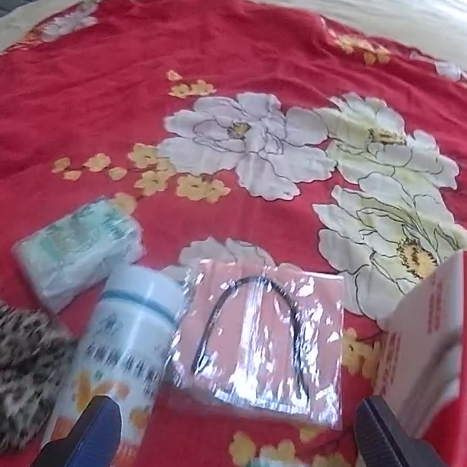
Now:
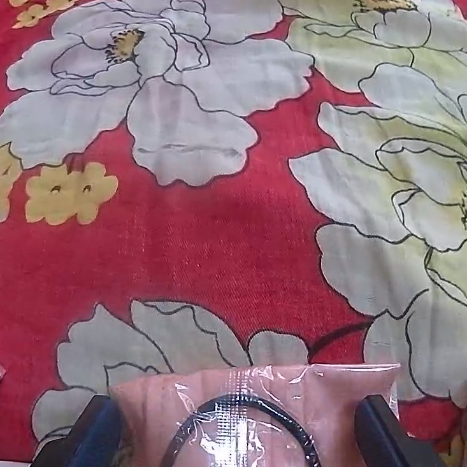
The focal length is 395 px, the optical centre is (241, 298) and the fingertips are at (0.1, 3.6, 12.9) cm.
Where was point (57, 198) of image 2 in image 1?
[195, 190]
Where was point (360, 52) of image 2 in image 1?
[364, 164]
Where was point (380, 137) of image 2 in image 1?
[361, 205]
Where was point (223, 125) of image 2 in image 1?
[284, 183]
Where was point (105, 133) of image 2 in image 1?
[224, 170]
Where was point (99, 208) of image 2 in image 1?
[218, 197]
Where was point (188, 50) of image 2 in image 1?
[272, 143]
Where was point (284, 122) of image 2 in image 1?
[314, 189]
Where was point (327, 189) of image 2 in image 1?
[328, 218]
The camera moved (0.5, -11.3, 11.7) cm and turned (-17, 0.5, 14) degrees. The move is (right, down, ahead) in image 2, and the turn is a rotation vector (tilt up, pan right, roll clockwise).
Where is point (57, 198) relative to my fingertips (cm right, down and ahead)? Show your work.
In image 1: (195, 190)
Lens distortion: large, but it mostly cancels out here
Without the rotation = (195, 190) rotated by (17, -0.5, -14) degrees = (141, 67)
Shift in y = 67 − 198 = -131 px
Pixels from centre = 67 − 298 = -231 px
Depth = (focal length × move down − pixels from centre × move ahead) / shift = (395 × (-11.3) − (-231) × 11.7) / (-131) = (-4463.5 − (-2702.7)) / (-131) = -1760.8 / (-131) = 13.4 cm
Right of the camera ≈ -6.9 cm
Down from the camera ≈ -3.8 cm
From the fingertips = (right, down, depth) − fingertips = (-6.9, -3.8, 13.4) − (0.1, 3.6, 12.9) = (-7.0, -7.4, 0.5) cm
Between the fingers? no
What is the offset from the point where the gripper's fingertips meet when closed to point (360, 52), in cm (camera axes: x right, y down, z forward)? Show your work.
In image 1: (364, 164)
Lens distortion: too large to triangulate
Depth by eye ≈ 16.2 cm
Right of the camera ≈ 5.9 cm
Down from the camera ≈ -12.2 cm
From the fingertips = (right, down, depth) − fingertips = (5.9, -12.2, 16.2) − (0.1, 3.6, 12.9) = (5.8, -15.8, 3.3) cm
Between the fingers? no
